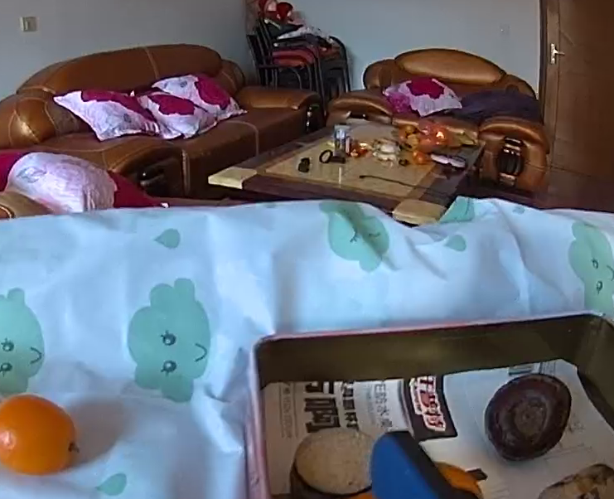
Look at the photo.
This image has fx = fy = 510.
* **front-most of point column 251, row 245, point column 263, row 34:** Point column 251, row 245.
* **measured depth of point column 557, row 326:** 9.9 inches.
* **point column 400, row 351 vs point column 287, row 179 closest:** Point column 400, row 351.
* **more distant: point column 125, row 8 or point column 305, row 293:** Point column 125, row 8.
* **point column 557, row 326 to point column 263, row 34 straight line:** 165.5 inches.
